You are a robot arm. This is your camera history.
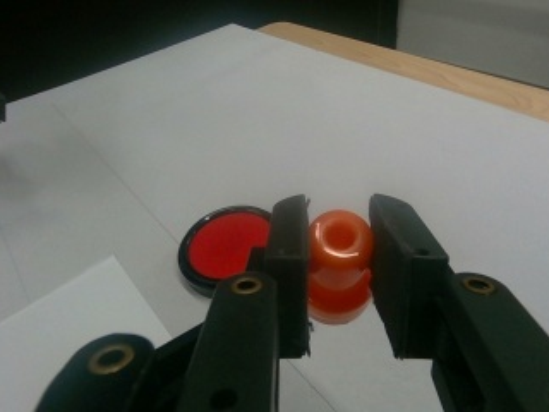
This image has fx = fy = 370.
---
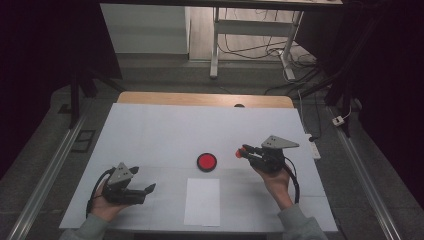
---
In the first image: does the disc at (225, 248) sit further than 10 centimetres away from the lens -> Yes
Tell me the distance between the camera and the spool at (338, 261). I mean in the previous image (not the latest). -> Approx. 9.3 centimetres
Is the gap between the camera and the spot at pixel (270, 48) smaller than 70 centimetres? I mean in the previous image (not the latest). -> Yes
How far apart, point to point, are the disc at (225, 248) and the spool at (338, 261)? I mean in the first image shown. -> Approx. 15.3 centimetres
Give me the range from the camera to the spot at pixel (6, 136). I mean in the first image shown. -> Approx. 41.8 centimetres
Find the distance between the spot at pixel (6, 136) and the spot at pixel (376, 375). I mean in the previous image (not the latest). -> Approx. 44.0 centimetres
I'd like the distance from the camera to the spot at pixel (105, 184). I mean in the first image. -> Approx. 33.0 centimetres
